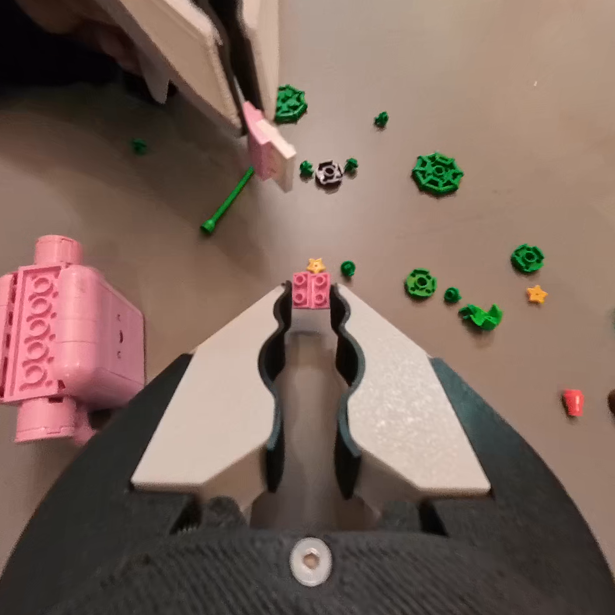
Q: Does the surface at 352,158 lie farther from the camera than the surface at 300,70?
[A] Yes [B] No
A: B
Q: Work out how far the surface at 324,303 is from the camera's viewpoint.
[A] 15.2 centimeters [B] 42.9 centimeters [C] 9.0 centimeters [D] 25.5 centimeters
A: A
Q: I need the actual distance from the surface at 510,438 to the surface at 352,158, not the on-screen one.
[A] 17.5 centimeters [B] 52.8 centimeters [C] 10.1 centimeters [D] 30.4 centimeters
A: A
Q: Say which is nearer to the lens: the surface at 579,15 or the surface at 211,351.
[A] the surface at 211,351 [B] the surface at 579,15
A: A
